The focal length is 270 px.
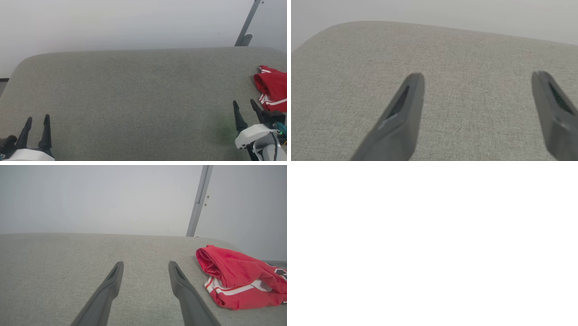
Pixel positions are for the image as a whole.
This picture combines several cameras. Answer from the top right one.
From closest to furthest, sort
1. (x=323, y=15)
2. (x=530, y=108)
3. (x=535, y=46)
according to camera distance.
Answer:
1. (x=530, y=108)
2. (x=535, y=46)
3. (x=323, y=15)

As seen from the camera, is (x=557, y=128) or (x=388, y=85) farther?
(x=388, y=85)

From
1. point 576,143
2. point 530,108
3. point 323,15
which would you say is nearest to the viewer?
point 576,143

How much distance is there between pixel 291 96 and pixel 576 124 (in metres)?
0.339

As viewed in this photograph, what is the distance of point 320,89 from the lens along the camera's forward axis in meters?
0.353

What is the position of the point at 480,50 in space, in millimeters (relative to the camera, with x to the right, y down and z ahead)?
(70, -49, 421)

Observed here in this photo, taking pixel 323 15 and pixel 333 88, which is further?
pixel 323 15

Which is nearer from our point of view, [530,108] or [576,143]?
[576,143]

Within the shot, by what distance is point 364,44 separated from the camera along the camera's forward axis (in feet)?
1.434

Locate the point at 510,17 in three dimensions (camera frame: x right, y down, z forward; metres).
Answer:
(0.173, -0.148, 0.599)

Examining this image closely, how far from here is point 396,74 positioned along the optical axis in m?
0.375

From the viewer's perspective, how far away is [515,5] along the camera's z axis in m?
0.578

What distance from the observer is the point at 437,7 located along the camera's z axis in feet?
1.996

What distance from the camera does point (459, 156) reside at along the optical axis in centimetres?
27.0

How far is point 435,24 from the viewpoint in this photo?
636 millimetres

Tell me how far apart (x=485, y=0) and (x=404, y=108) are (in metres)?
0.540

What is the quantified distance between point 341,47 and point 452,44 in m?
0.170

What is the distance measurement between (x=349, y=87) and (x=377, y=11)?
33.0 centimetres

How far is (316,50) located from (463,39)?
226 millimetres

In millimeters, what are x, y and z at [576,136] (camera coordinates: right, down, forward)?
(40, 16, 74)

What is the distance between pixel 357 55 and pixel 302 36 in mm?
367

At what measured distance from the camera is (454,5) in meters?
0.600

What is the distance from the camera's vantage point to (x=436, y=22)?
2.076 ft
